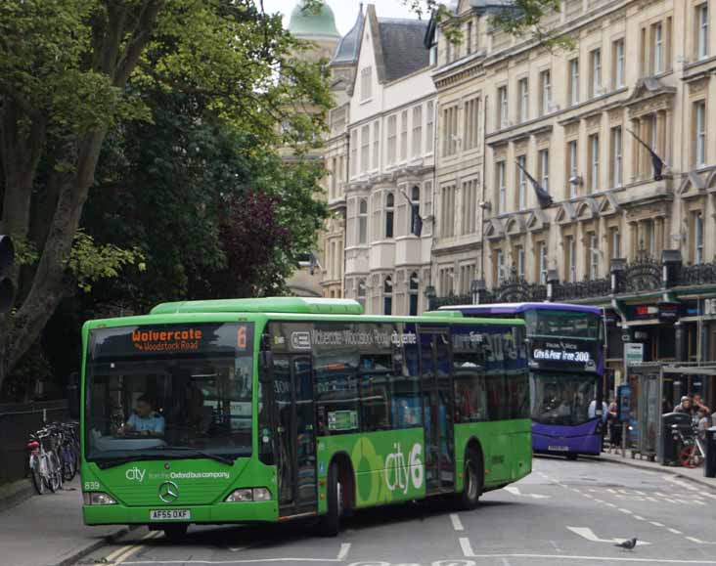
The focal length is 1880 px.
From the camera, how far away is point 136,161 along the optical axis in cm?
4062

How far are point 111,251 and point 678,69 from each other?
32.9 meters

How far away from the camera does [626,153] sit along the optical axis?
199 feet

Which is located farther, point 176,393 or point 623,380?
point 623,380

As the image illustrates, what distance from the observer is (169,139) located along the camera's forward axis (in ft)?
133

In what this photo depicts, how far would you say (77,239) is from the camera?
109ft

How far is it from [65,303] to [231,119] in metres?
11.3

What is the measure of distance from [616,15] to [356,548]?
4422 centimetres

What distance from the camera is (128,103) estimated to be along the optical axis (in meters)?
25.0

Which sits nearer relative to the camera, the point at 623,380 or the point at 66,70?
the point at 66,70

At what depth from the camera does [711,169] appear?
54.1m

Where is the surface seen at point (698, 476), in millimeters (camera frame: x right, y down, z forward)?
(7293, 4144, 40125)

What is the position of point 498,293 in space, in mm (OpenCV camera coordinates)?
(5412, 415, 72312)

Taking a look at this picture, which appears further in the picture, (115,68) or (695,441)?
(695,441)

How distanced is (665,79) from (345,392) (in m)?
36.7

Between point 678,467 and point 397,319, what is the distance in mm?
21424

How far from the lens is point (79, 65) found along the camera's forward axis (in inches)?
1069

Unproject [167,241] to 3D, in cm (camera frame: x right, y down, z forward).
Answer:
(-425, -92, 4194)

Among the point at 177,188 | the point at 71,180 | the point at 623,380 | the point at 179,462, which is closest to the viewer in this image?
the point at 179,462

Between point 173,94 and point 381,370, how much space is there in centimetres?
1481

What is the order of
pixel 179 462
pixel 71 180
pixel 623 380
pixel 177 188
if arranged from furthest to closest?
pixel 623 380 → pixel 177 188 → pixel 71 180 → pixel 179 462

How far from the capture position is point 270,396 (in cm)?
2105

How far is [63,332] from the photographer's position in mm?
43906
